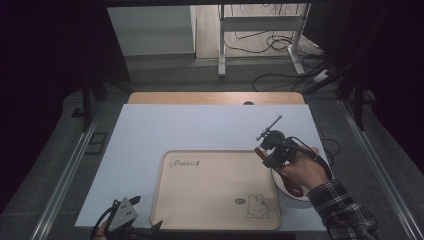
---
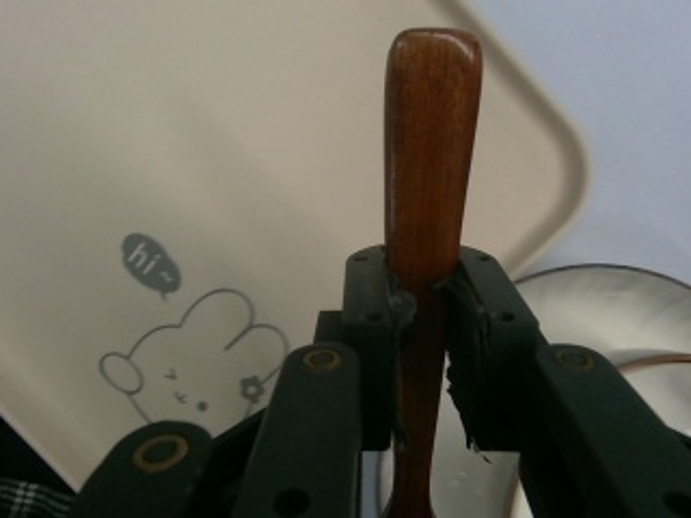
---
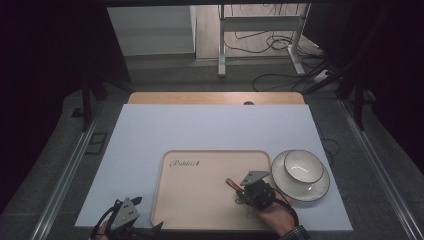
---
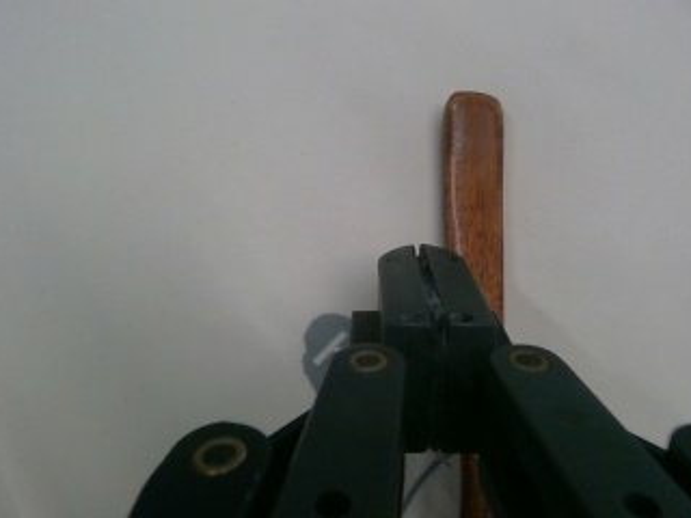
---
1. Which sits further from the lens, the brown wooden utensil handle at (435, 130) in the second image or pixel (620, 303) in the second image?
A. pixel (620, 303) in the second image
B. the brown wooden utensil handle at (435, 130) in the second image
A
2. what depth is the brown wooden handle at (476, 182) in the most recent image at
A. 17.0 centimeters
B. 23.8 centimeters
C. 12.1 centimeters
C
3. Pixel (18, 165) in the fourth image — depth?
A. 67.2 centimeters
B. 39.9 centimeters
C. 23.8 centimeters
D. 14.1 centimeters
D
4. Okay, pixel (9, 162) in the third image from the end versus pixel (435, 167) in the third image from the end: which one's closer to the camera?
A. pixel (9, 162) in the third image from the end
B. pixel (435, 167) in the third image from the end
B
